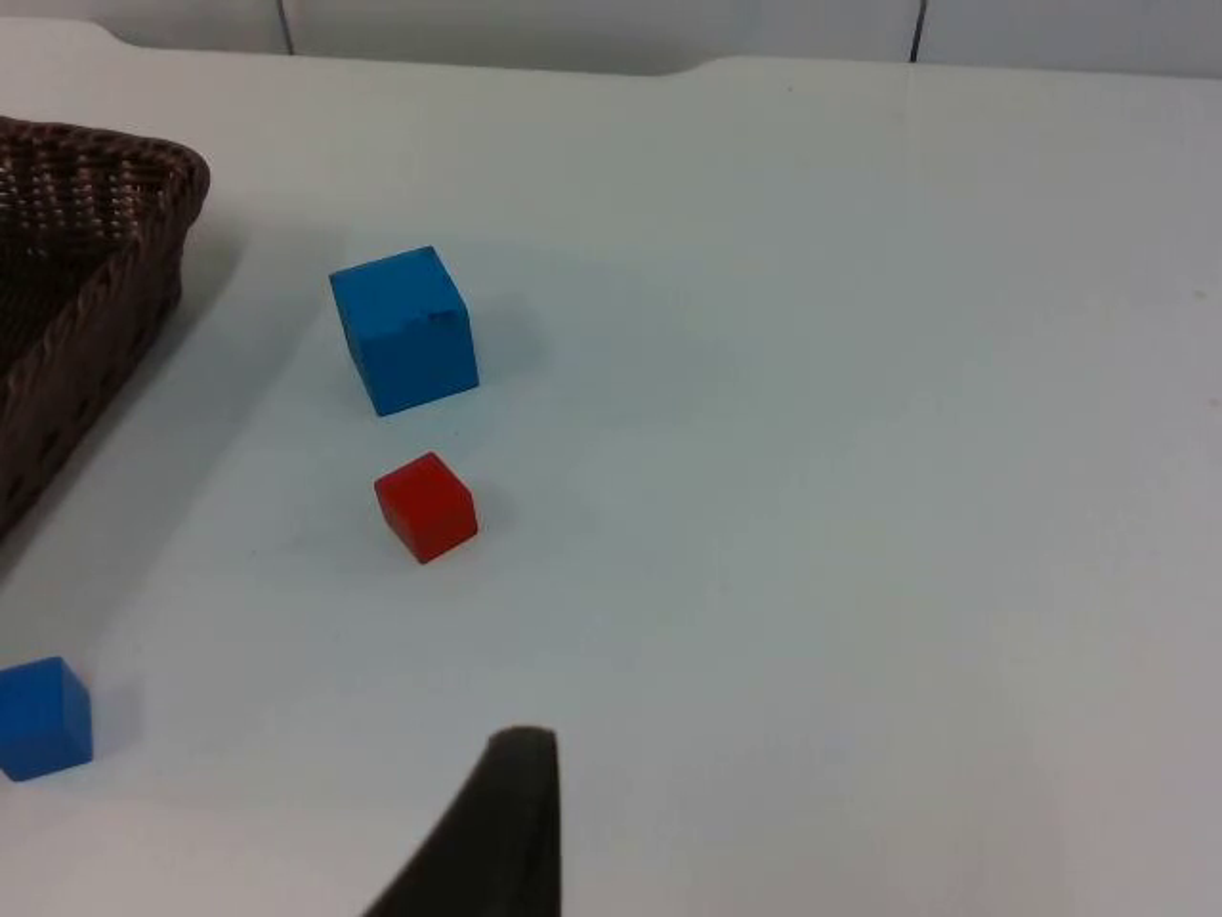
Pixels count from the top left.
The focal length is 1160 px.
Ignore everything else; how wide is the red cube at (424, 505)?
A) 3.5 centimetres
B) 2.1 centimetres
A
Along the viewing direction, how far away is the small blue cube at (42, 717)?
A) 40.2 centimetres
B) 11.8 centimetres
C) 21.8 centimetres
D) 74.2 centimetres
A
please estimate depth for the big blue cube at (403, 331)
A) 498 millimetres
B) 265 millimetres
A
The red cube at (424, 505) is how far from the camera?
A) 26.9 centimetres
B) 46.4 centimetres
B
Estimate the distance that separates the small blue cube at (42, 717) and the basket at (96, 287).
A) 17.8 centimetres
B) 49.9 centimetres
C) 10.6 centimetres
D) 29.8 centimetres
A
